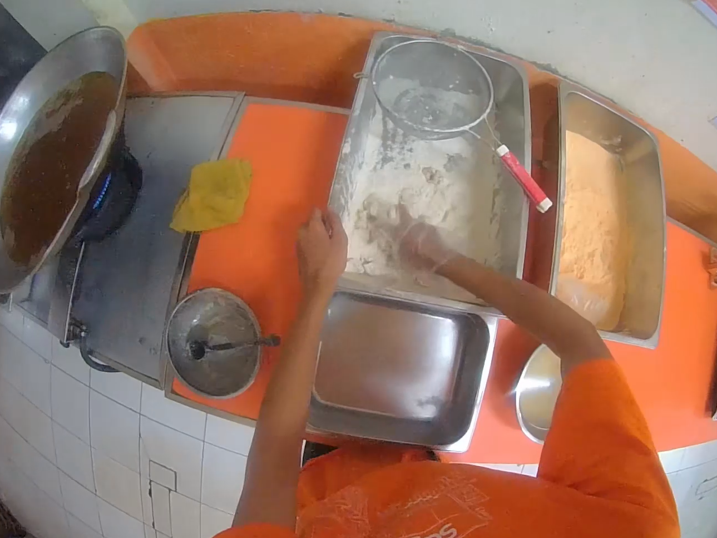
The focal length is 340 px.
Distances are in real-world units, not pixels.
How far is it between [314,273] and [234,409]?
0.350m

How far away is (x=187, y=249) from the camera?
651mm

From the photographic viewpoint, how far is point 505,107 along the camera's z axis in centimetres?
62.3

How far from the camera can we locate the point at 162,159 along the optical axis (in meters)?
0.691

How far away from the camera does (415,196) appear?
663 mm

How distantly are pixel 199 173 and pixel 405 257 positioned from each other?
459 millimetres

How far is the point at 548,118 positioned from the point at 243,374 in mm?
851

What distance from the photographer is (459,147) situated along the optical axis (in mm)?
687

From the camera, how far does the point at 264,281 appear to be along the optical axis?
0.639 metres

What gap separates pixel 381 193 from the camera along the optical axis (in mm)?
662

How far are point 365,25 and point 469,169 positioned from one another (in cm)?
39.2

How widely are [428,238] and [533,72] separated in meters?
0.481

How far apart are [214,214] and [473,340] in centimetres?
56.4

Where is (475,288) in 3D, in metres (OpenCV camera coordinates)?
(0.169, 0.028, 0.475)

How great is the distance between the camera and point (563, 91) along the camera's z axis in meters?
0.554

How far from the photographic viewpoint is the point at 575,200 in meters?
0.663

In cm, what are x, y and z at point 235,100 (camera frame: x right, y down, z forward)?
(-29.2, -39.6, 69.8)

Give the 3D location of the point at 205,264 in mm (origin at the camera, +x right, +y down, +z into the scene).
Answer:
(-310, -10, 647)
